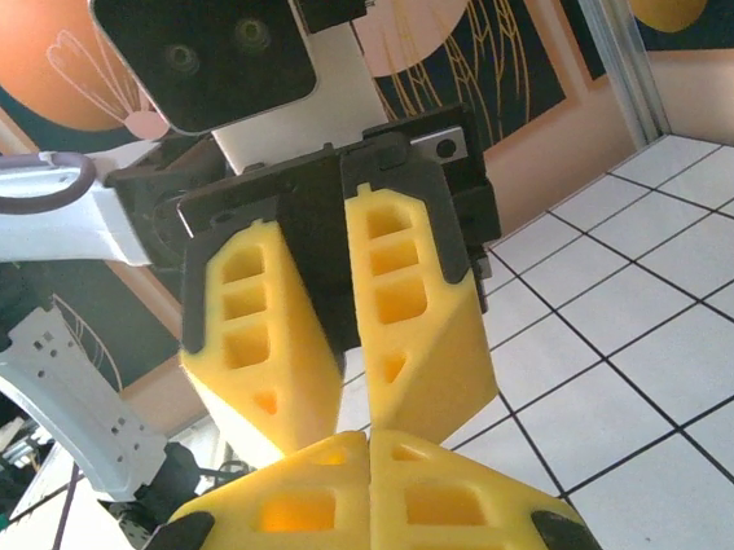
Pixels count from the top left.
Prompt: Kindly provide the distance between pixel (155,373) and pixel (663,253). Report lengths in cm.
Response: ~73.8 cm

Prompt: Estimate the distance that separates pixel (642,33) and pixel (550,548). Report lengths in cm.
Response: ~81.0 cm

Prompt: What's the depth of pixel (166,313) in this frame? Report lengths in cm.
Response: ~78.8 cm

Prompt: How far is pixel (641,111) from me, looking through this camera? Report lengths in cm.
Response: ~75.3 cm

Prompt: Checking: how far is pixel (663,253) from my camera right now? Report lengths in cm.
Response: ~55.0 cm

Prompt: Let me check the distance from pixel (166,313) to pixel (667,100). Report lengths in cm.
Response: ~80.5 cm

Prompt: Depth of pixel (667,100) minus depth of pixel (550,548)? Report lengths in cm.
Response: ~67.1 cm

